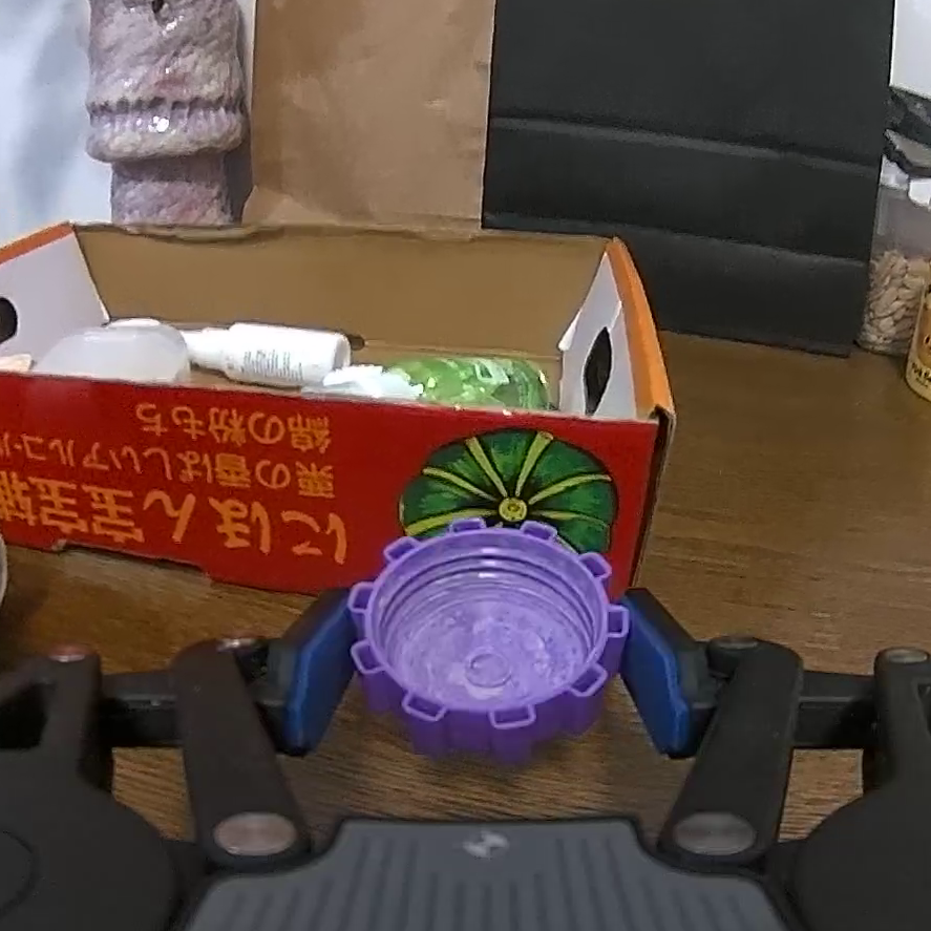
- Any idea how far the purple lid at (488, 632) is from the orange-edged cardboard box at (250, 485)? I need it in inches. Round it.
- 4 inches
- I'm about to grab the purple lid. How wide is it? I need it in inches. Round it.
- 2 inches
- Is the purple lid or the orange-edged cardboard box the nearer one?
- The purple lid
